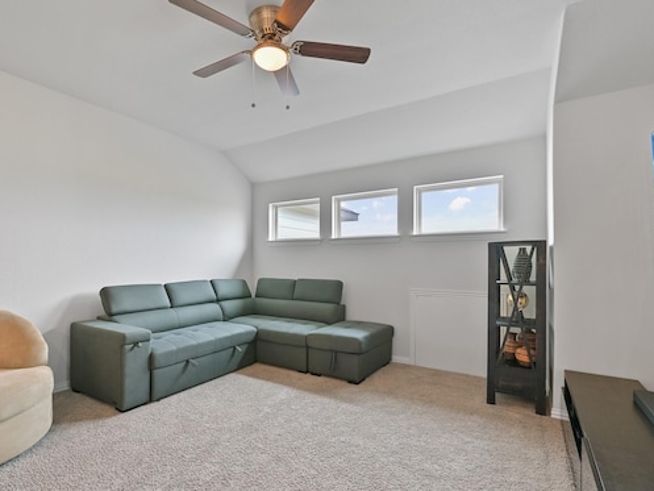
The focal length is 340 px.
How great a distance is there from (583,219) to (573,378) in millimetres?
1120

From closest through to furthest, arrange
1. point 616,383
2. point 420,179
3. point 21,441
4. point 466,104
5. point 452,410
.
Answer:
point 21,441 → point 616,383 → point 452,410 → point 466,104 → point 420,179

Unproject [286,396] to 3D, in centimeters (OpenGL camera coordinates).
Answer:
(-38, -137, -295)

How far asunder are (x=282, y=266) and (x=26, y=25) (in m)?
3.71

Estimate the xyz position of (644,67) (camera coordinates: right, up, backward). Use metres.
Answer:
(1.97, 1.11, -2.37)

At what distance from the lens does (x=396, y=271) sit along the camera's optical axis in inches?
166

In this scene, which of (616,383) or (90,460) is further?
(616,383)

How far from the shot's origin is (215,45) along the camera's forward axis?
2426mm

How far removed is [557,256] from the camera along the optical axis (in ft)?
8.83

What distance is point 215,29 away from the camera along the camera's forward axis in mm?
2267

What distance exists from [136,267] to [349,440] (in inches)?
115

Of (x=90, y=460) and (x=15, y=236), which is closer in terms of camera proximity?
(x=90, y=460)

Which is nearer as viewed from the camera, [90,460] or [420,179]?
[90,460]

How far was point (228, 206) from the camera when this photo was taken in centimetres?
493

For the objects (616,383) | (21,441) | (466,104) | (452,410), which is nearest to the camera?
(21,441)

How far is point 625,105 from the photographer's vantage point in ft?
8.29

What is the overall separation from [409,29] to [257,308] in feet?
12.2

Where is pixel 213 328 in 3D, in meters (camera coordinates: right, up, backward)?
(-1.29, -0.94, -3.63)

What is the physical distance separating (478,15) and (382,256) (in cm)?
261

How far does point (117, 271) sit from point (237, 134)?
2.17 metres

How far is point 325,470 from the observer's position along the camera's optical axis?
192 cm

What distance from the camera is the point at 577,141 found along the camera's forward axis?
8.71 ft

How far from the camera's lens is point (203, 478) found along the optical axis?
1781 mm
